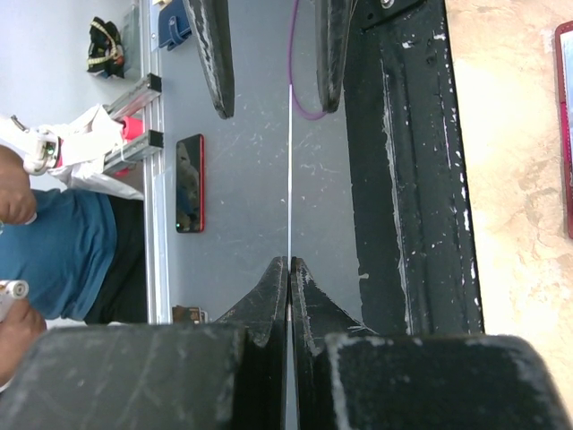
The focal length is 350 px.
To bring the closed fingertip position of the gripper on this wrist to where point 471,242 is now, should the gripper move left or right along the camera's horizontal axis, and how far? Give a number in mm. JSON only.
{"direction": "right", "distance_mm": 152}

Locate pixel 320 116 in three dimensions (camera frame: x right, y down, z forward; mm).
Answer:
(31, -118, 402)

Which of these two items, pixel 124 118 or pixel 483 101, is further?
pixel 124 118

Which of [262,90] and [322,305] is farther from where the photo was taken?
[262,90]

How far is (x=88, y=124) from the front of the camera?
78.0cm

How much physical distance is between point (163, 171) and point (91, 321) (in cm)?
51.6

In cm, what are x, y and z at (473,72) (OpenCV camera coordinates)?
(15.4, -12.7, 29.9)

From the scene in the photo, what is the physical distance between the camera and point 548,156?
26.2 cm

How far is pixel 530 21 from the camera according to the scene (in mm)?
272

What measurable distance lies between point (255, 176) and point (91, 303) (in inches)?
26.20

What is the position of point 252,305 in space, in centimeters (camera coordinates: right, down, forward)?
(-1.0, 2.2, 9.1)

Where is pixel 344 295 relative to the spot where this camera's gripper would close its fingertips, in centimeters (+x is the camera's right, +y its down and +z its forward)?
(5.5, 6.2, 22.6)

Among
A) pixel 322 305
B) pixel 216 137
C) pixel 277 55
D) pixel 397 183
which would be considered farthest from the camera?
pixel 216 137

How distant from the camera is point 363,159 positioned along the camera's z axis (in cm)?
36.4

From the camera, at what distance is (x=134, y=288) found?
896mm

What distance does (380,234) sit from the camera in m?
0.35

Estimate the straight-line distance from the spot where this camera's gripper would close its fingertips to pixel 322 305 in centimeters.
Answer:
5.9

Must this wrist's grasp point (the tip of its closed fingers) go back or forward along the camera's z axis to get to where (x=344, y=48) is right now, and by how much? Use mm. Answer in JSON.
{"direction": "back", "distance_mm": 41}

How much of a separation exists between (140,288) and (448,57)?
2.800 ft

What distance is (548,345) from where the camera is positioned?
0.853ft

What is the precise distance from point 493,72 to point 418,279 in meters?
0.19

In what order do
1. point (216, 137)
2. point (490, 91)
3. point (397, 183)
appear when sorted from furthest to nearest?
point (216, 137)
point (397, 183)
point (490, 91)

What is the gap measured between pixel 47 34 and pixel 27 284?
6.685ft

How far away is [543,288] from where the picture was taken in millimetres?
263

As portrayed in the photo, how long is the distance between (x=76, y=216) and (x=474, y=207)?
922mm

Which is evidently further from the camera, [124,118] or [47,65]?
[47,65]

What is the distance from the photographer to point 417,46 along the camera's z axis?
12.98 inches
